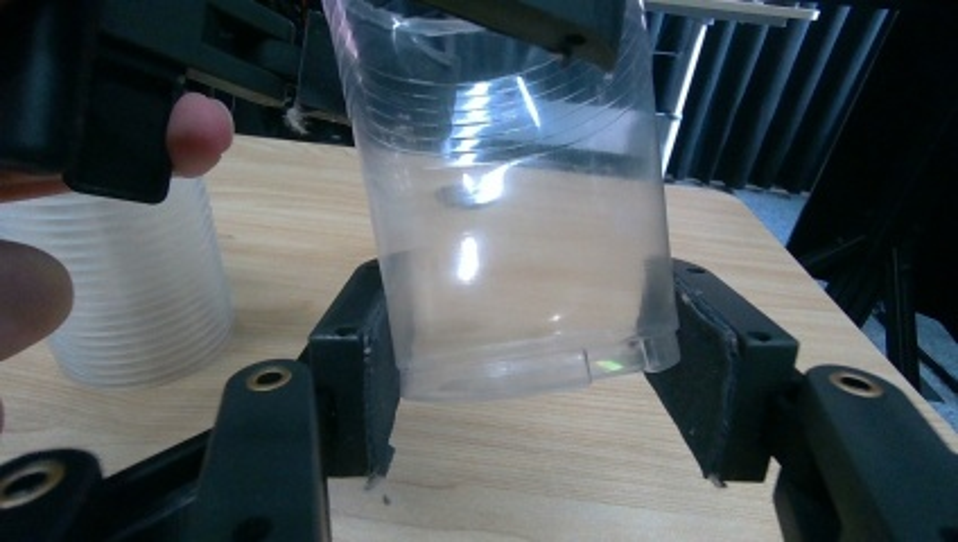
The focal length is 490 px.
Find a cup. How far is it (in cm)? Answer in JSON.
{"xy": [507, 141], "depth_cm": 7.9}
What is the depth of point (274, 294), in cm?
26.8
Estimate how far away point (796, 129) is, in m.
1.906
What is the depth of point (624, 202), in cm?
8.3
